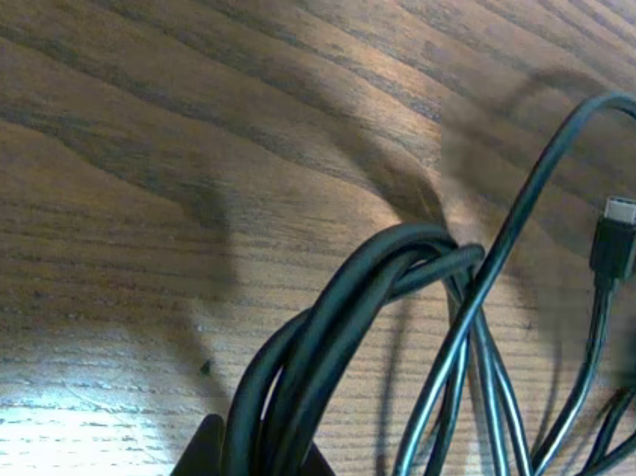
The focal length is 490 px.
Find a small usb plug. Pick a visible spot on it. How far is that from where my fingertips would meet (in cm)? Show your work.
Where the fingertips would meet: at (245, 446), depth ≈ 9.5 cm
Small usb plug: at (618, 228), depth ≈ 16.9 cm
Forward = object depth - fingertip depth = 16.9 - 9.5 = 7.4 cm
Right of the fingertips ≈ 12.9 cm
Down from the fingertips ≈ -4.9 cm
Total distance = sqrt(forward^2 + right^2 + down^2) = sqrt(7.4^2 + 12.9^2 + (-4.9)^2) = 15.7 cm
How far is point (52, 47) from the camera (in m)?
0.10
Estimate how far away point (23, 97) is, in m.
0.10
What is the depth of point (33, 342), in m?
0.11
